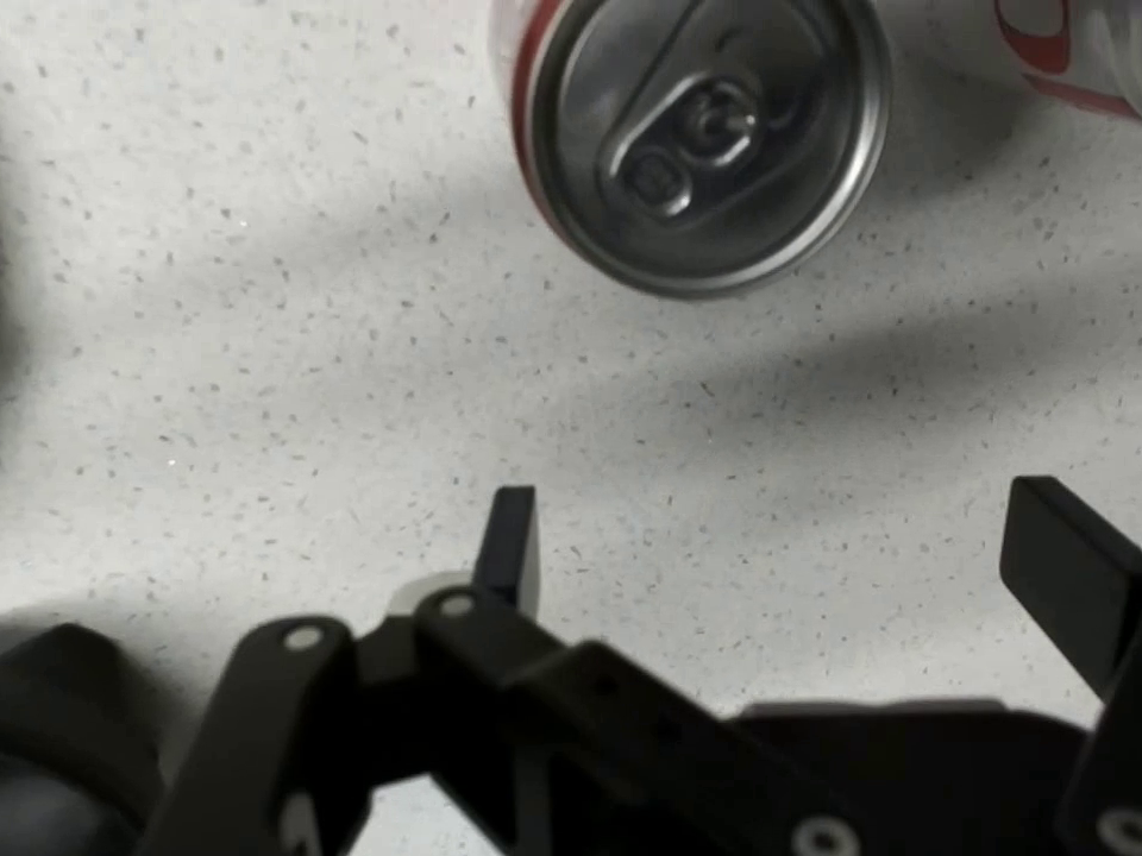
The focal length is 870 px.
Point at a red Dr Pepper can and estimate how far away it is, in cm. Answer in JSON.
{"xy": [698, 105], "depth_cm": 12.4}
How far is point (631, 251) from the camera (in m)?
0.133
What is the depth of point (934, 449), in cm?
29.4
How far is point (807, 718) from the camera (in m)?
0.092
